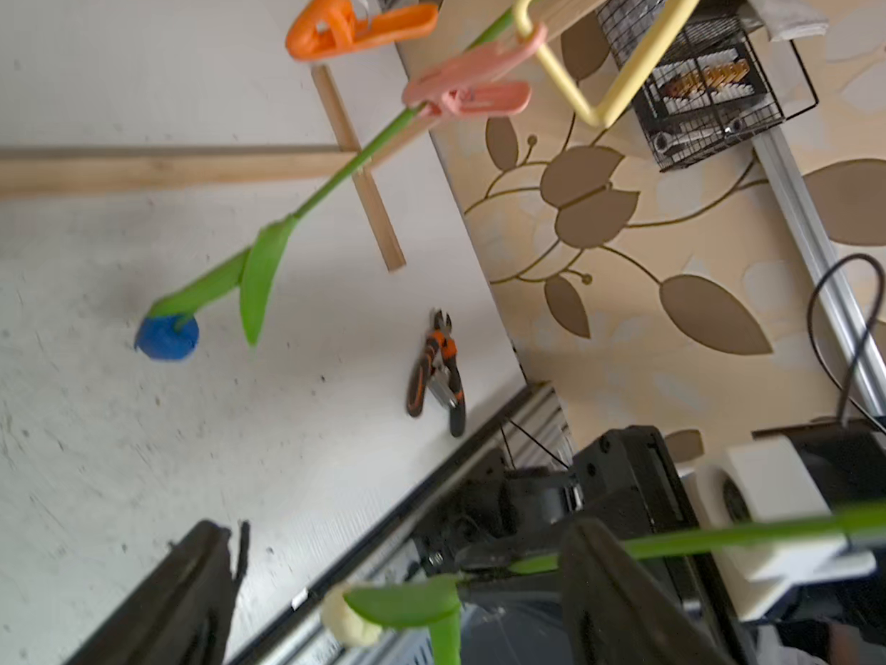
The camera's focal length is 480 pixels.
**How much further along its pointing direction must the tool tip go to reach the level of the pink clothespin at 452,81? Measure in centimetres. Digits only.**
14.7

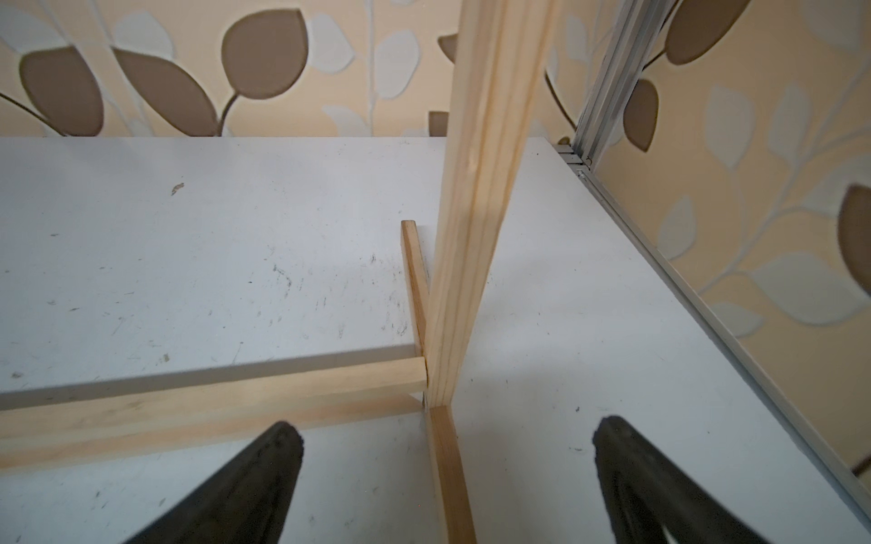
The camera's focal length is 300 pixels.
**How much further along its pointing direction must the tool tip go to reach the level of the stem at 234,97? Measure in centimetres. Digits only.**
32.1

